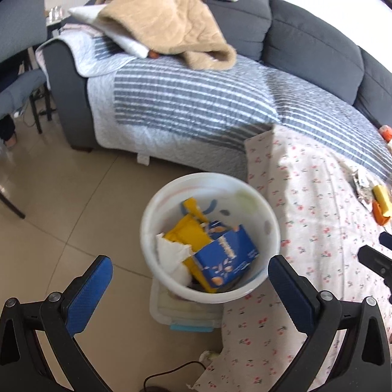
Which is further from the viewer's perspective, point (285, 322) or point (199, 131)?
point (199, 131)

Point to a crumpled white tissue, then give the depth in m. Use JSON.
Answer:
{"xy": [169, 252], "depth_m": 0.247}

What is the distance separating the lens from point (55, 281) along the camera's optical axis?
39.7 cm

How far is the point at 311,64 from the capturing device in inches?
22.89

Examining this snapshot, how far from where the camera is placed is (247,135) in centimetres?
45.0

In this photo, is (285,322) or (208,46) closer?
(285,322)

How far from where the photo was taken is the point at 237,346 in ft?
0.701

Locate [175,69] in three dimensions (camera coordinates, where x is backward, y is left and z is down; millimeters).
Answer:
(-398, 51, -330)

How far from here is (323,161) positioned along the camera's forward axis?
0.348 m

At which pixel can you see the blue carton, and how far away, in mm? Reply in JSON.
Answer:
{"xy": [226, 252], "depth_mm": 248}

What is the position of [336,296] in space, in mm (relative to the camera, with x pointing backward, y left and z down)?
(-179, -205, 142)

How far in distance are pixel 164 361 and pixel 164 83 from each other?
719mm

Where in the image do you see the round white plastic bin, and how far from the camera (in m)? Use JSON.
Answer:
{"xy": [270, 217], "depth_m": 0.253}

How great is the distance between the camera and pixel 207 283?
232mm

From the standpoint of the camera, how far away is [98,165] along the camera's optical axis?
65.9cm

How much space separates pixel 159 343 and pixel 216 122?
59.7 centimetres

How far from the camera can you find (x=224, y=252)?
24.7cm

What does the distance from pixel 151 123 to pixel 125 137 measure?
0.113m

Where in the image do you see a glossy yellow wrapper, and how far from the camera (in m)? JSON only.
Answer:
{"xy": [187, 233], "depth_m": 0.284}

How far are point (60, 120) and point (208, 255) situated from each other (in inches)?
29.65
